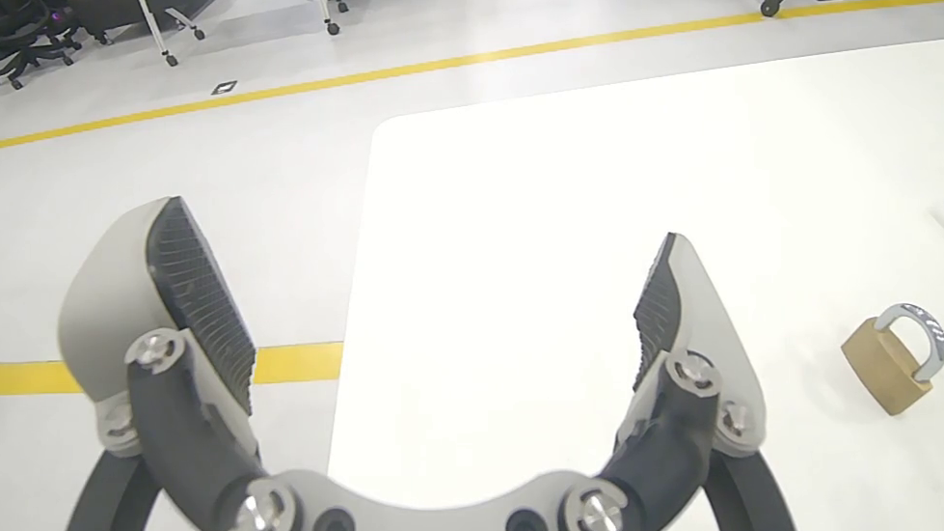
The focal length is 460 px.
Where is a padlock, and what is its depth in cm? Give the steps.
Pixel: (883, 363)
Edge pixels: (875, 319), (929, 391)
Size in the image = √((929 - 875)² + (391 - 319)²) = 90 px
True size ≈ 4.3 cm
Depth = focal length × true size / size in the image = 460 × 4.3 / 90 = 22.0 cm
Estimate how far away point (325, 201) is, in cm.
160.0
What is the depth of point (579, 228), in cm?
37.4
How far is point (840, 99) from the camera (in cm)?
42.5
